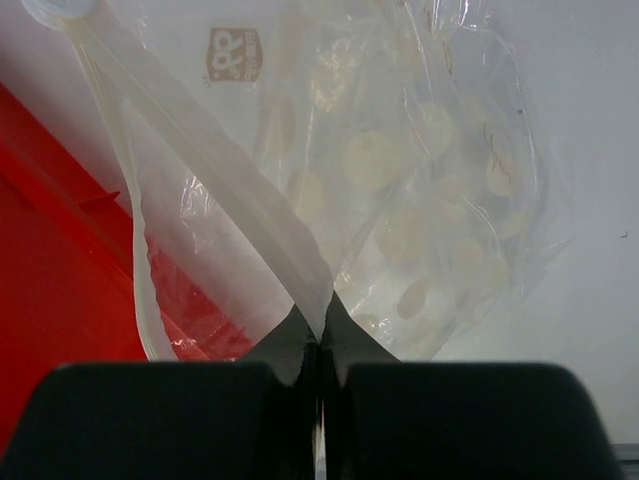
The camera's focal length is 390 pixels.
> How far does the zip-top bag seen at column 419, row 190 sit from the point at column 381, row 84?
roughly 77mm
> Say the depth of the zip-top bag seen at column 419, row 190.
roughly 279mm
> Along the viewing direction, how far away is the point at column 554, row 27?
roughly 247mm
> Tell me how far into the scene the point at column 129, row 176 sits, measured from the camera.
roughly 296mm
